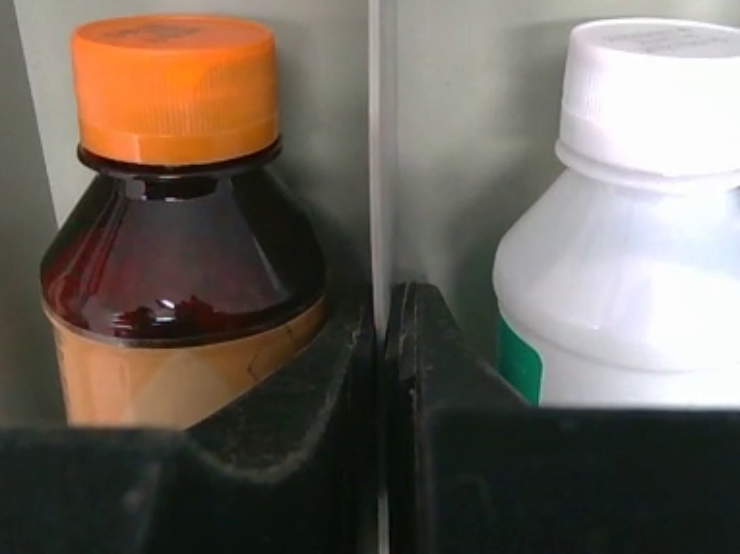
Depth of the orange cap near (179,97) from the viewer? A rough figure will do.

10 cm

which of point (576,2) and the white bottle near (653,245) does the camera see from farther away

point (576,2)

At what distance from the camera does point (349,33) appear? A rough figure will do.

14 cm

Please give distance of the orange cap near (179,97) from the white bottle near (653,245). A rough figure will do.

7 cm

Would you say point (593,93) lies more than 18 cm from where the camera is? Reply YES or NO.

NO

